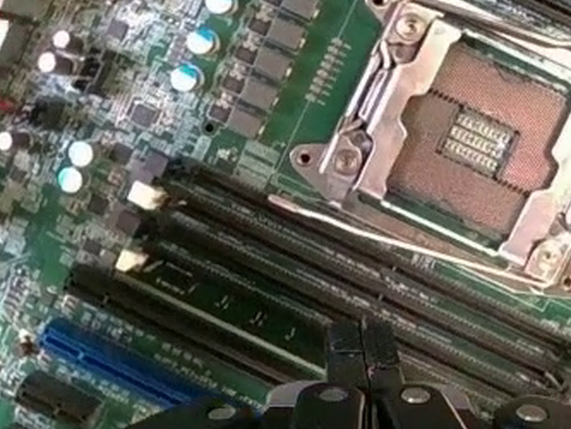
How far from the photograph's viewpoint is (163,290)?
194mm

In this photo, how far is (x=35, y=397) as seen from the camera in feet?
0.746

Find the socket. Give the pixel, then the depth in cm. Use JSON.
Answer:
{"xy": [474, 136], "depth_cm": 20.9}

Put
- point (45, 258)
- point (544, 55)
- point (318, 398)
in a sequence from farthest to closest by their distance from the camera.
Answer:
point (45, 258) > point (544, 55) > point (318, 398)

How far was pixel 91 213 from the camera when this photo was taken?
227mm

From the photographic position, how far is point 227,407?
10.9 cm

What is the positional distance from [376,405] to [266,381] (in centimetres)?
10.3

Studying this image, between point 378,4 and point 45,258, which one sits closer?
point 378,4

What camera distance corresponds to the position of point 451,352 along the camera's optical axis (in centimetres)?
21.8

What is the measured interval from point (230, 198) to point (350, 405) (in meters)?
0.115

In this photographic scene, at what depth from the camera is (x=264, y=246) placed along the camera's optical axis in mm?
217

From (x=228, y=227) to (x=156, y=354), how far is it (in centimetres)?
5.2

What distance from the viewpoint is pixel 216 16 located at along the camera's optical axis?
21.1 centimetres

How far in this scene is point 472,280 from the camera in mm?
216

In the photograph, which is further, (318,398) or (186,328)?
(186,328)

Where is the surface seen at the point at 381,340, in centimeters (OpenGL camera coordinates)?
(2.0, -2.6, -14.5)

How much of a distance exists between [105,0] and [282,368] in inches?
5.19

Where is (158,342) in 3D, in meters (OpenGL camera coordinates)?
(-0.042, -0.042, -0.231)
